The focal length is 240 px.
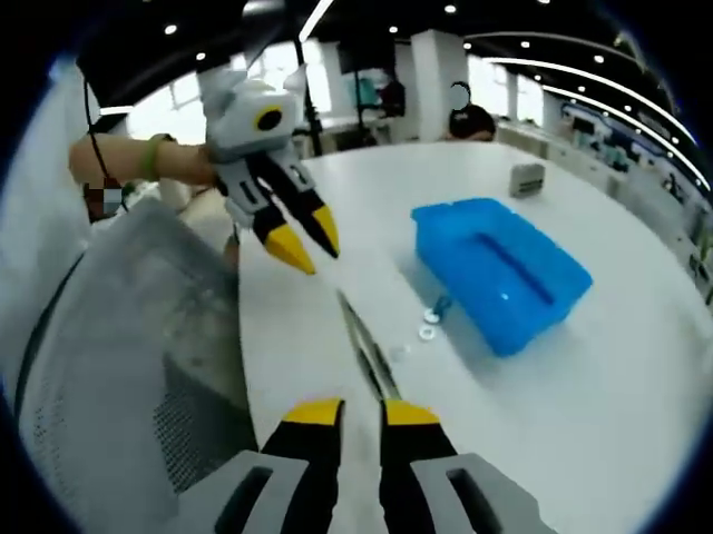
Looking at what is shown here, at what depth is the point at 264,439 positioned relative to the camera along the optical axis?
0.431 ft

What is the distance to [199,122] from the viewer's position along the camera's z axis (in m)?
2.46

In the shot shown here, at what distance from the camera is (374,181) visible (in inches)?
17.89

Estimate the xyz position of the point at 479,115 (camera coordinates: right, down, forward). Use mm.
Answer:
(1069, -1507, 1493)

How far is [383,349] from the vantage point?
18.2cm

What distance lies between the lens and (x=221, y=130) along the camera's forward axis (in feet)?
0.42

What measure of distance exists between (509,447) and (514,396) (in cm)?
4.1

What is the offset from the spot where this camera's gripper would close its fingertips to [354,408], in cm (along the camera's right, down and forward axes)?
(-0.8, 2.7, 2.3)

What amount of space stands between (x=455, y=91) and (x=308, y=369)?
4.18 m

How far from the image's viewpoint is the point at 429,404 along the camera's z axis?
14.5 centimetres

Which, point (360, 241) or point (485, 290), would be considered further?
point (360, 241)

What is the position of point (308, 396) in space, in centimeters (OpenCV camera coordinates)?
(-3.9, 8.4, 15.7)

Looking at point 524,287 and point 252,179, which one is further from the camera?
point 524,287

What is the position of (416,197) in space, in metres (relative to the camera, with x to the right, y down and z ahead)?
(0.098, -0.151, 0.384)

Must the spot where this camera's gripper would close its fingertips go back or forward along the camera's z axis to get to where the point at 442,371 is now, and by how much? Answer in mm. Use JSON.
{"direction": "forward", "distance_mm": 37}

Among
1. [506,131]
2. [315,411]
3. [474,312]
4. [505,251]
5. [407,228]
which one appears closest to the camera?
[315,411]

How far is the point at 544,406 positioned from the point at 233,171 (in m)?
0.32

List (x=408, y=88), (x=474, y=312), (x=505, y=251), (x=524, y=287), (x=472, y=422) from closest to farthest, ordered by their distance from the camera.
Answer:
1. (x=472, y=422)
2. (x=474, y=312)
3. (x=524, y=287)
4. (x=505, y=251)
5. (x=408, y=88)

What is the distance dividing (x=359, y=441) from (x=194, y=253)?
257 mm

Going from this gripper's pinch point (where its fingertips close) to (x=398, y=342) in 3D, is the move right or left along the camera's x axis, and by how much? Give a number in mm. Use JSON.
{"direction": "right", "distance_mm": 27}

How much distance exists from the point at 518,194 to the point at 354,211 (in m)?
0.33

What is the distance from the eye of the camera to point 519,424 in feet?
0.39

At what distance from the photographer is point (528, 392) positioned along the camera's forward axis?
13.4 centimetres

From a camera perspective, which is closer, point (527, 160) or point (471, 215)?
point (471, 215)

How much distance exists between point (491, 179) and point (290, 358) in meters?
0.55

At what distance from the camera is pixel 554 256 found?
179 millimetres

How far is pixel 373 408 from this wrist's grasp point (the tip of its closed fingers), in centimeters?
3.4
